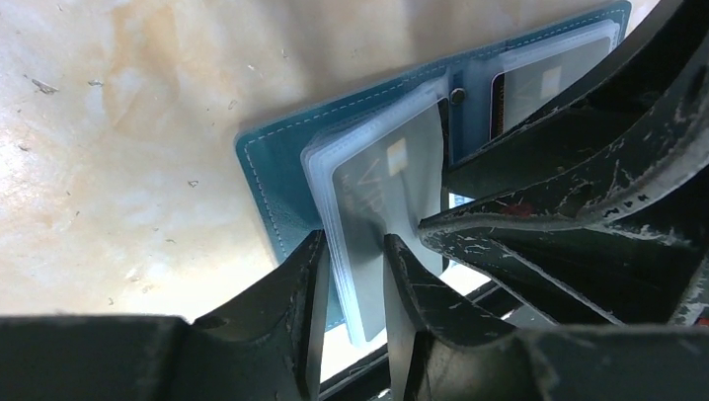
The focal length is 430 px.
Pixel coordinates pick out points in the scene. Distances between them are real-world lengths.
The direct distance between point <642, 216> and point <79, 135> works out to 136 millimeters.
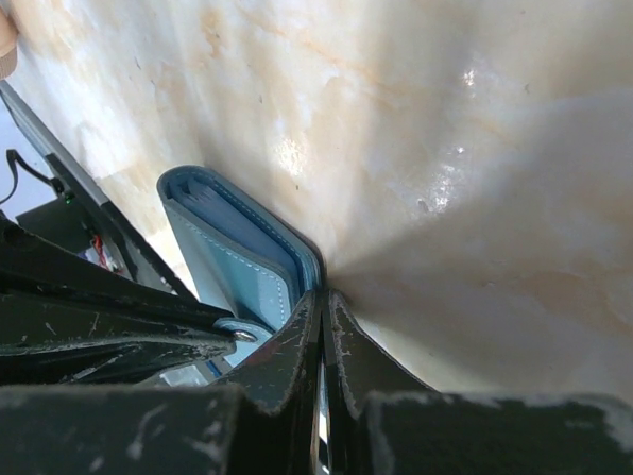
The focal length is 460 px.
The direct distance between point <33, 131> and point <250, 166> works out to 560 millimeters.
